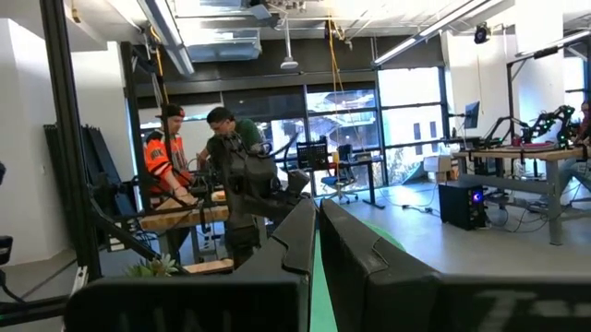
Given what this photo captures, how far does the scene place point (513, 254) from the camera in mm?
2445

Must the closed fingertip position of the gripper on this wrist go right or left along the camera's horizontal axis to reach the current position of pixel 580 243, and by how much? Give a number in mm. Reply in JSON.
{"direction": "right", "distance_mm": 2409}

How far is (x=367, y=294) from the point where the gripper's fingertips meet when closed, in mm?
51

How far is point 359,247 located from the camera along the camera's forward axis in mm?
70

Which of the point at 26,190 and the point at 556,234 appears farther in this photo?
the point at 26,190

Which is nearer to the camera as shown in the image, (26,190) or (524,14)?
(26,190)

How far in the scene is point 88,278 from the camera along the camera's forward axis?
2.309ft

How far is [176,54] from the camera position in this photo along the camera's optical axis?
347.9 cm

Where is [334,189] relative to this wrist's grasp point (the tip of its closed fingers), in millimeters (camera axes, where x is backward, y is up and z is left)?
(-4701, -368, -661)

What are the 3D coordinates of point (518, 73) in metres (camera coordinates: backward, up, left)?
(-3.656, 1.125, -2.768)

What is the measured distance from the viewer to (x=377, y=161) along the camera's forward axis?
4.752 meters

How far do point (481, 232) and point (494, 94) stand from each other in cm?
269.1

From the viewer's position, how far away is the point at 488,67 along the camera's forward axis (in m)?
4.658

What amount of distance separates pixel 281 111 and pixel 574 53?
12.787 feet

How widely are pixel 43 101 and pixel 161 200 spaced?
2580mm

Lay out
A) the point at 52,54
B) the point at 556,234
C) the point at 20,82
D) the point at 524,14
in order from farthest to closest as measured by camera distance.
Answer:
the point at 524,14
the point at 20,82
the point at 556,234
the point at 52,54

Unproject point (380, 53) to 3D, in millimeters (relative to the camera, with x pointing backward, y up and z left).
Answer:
(-5105, 1903, -1501)

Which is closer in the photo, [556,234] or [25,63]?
[556,234]

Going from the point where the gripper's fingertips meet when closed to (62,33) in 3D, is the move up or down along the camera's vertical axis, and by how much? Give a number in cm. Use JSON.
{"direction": "up", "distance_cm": 29.2}

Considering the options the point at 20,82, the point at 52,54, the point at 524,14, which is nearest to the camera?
the point at 52,54

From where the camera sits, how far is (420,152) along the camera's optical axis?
523.1 cm

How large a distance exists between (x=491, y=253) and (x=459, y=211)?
777 millimetres

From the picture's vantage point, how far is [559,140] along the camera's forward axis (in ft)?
9.112

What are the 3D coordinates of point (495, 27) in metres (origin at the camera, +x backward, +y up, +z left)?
(-4.630, 2.140, -3.148)

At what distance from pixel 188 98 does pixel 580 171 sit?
4902mm

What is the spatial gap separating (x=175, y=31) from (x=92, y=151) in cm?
166.8

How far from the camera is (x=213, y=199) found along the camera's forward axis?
5.709 ft
